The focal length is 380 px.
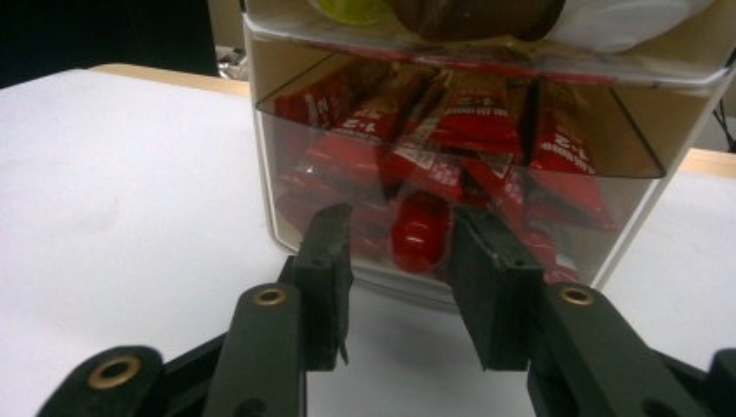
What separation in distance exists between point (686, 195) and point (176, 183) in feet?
1.06

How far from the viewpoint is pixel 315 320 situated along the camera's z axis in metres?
0.07

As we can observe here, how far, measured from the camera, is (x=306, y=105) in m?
0.13

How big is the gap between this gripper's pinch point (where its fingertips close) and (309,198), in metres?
0.04

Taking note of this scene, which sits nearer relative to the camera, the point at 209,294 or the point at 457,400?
the point at 457,400

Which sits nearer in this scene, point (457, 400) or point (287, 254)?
point (457, 400)

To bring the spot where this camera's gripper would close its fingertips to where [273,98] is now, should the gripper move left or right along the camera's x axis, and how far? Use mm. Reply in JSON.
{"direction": "left", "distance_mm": 41}

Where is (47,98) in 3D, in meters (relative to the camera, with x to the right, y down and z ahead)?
(-0.269, -0.093, 0.315)

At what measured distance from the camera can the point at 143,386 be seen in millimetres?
52

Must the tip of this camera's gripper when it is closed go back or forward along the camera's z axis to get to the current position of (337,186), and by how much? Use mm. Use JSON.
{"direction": "forward", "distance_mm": 21}

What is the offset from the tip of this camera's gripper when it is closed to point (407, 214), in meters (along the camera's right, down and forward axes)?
(0.001, -0.005, -0.017)

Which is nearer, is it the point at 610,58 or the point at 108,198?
the point at 610,58

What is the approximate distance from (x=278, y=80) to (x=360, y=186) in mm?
45

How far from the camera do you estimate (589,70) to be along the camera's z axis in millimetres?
91

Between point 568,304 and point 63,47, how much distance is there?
97.9 cm

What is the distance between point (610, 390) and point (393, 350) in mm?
104

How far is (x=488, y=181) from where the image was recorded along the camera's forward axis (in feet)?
0.39

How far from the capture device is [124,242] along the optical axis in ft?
0.61

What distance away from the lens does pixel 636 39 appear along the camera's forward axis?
0.09 m

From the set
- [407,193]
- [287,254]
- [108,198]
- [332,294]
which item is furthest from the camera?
[108,198]

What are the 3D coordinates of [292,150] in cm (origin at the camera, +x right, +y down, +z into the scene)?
(-2.6, -2.0, 13.3)

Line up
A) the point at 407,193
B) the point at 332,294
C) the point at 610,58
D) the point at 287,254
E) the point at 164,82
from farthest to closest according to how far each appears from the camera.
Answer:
the point at 164,82 → the point at 287,254 → the point at 407,193 → the point at 610,58 → the point at 332,294

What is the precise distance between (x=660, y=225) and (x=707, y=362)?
0.10 metres

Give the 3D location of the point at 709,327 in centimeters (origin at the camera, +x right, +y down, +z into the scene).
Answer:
(14.6, 5.1, 16.1)

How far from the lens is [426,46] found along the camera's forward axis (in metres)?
0.10

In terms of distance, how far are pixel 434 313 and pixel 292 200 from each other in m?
0.08

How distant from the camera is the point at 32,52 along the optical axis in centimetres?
68.3
